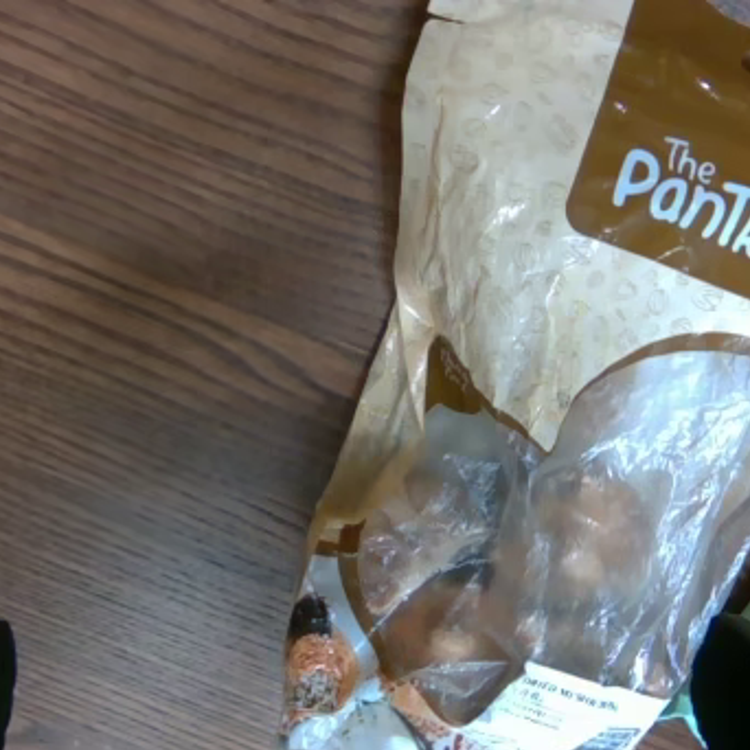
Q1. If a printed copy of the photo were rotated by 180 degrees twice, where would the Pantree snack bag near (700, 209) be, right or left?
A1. Right.

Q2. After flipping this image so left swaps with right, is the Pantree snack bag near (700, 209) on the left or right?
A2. Left.

